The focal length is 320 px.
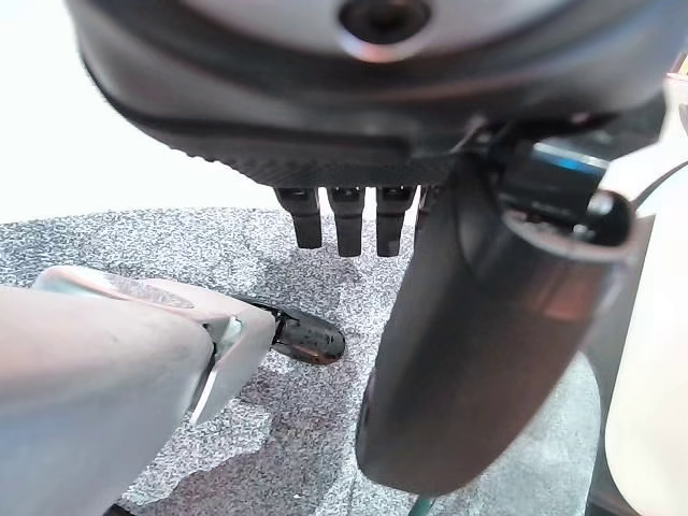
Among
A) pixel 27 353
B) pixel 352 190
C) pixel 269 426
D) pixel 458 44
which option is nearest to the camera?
pixel 458 44

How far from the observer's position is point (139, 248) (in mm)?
456

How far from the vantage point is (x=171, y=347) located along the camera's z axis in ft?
0.42

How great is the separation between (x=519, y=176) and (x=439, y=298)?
2.5cm

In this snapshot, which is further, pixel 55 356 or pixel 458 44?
pixel 55 356

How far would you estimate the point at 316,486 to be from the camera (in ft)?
1.55

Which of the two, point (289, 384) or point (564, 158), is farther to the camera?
point (289, 384)

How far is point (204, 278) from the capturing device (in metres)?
0.47

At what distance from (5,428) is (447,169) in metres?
0.10

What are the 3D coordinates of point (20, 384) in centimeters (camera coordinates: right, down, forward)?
(-6.6, 2.2, 6.3)

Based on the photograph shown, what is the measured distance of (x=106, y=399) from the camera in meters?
0.09

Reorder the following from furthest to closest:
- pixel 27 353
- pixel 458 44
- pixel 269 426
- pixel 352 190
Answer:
1. pixel 269 426
2. pixel 352 190
3. pixel 27 353
4. pixel 458 44

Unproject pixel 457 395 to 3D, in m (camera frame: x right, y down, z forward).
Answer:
(0.020, 0.025, 0.065)

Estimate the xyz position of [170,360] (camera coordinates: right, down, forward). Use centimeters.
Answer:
(-7.3, 3.4, 12.6)

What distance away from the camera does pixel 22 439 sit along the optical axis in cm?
6.2

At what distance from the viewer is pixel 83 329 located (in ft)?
0.29

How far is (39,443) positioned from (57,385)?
0.039ft

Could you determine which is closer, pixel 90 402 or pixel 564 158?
pixel 564 158

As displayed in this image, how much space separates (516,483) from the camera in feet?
1.77

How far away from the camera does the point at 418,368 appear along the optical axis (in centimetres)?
6.8

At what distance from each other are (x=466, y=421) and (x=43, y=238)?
57.7 centimetres

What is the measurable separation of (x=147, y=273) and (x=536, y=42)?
52.1cm

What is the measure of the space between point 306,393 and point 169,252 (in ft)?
0.94
